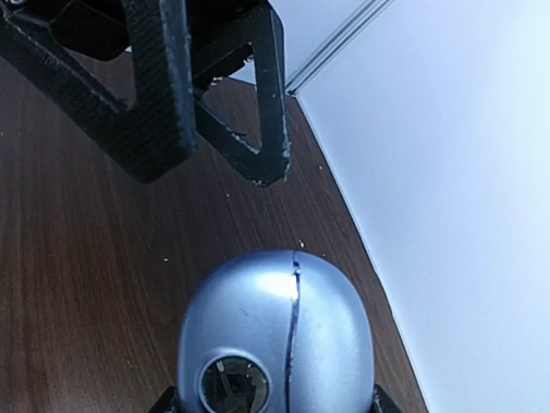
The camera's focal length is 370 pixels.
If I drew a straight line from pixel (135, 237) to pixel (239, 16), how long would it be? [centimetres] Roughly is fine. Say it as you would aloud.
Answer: Thirty-one centimetres.
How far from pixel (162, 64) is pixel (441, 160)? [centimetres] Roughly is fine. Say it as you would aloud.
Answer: Sixty-five centimetres.
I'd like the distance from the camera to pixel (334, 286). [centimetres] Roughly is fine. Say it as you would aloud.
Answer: Eight centimetres.
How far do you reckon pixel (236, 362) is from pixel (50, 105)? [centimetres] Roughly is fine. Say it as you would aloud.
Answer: Forty-six centimetres.
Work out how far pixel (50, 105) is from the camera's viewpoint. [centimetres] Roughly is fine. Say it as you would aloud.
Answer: Forty centimetres.
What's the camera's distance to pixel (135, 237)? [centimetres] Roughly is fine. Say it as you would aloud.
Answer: Forty centimetres.
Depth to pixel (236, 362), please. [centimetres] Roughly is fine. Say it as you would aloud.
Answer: Seven centimetres.
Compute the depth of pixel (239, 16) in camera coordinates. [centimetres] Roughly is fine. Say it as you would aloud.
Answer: Fifteen centimetres.
